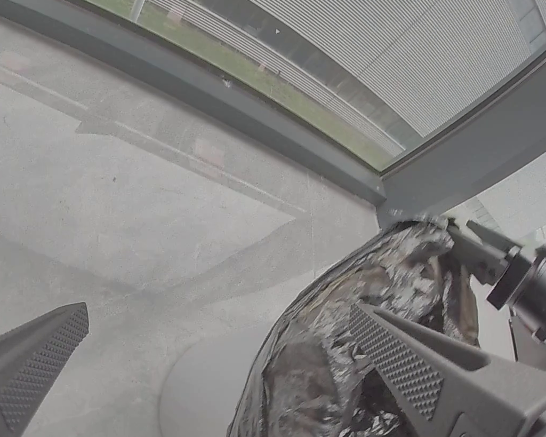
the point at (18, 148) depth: 24.4 centimetres
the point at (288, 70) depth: 50.9 centimetres
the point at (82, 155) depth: 30.3 centimetres
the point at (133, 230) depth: 32.1 centimetres
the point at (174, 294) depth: 33.0 centimetres
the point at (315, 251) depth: 54.4 centimetres
